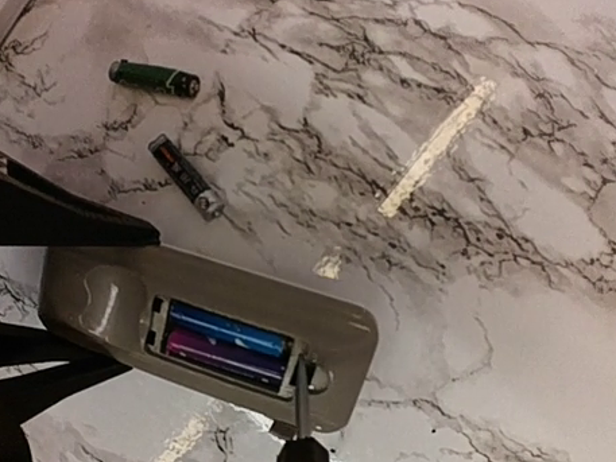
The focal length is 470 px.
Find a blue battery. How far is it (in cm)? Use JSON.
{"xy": [196, 319], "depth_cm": 15.7}
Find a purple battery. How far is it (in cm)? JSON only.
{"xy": [189, 346], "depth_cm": 16.0}
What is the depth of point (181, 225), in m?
0.195
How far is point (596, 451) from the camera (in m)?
0.178
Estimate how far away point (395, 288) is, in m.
0.184
